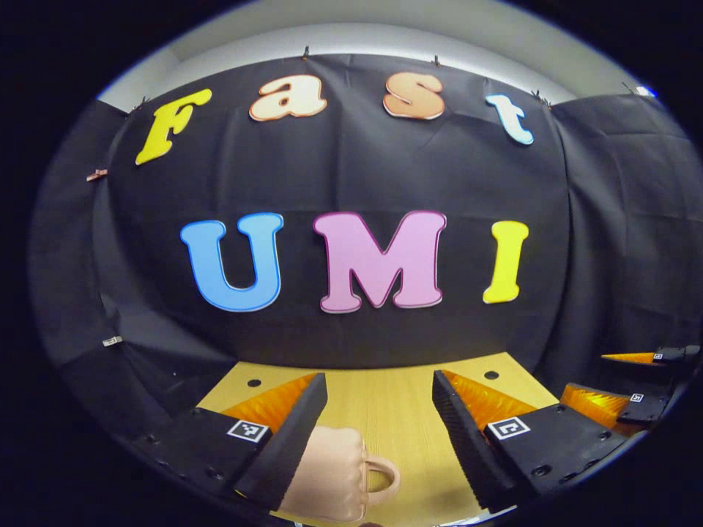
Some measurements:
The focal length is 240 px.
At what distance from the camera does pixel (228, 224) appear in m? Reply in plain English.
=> Pixel (228, 224) appears at a camera distance of 0.507 m.
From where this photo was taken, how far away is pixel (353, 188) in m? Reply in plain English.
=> The z-distance from the camera to pixel (353, 188) is 0.474 m.
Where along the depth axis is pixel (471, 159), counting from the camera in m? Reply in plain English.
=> Pixel (471, 159) lies at roughly 0.452 m from the camera.
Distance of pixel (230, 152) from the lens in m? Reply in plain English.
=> Pixel (230, 152) is at a depth of 0.470 m.
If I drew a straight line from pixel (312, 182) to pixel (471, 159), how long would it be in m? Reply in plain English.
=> The distance separating pixel (312, 182) and pixel (471, 159) is roughly 0.377 m.
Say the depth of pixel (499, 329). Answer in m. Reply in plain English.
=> From the lens, pixel (499, 329) is about 0.544 m away.
